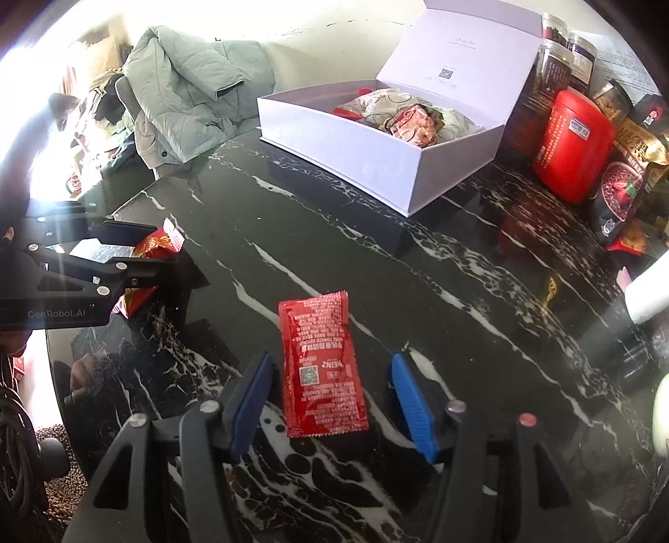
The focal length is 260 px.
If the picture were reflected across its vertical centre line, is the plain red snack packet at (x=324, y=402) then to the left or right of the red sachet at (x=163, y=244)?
left
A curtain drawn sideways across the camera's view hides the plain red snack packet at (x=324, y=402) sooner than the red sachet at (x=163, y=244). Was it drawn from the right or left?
right
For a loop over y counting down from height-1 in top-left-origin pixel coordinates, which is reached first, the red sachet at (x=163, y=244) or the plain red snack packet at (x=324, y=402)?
the plain red snack packet
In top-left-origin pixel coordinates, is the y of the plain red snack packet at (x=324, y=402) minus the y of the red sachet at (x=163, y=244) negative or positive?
positive
